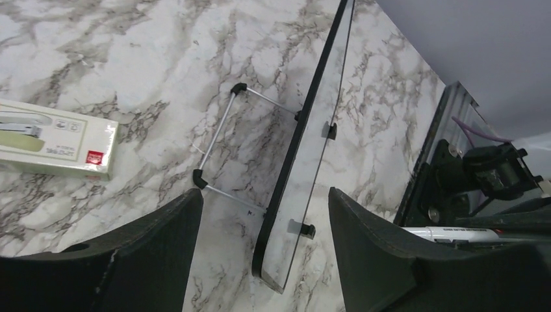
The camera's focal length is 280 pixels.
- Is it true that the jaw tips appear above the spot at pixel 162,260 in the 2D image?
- Yes.
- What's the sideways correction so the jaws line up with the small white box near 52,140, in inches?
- Maybe 7.6 inches left.
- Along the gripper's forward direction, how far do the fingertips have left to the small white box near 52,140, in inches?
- About 3.6 inches.
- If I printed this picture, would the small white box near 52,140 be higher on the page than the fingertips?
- Yes.
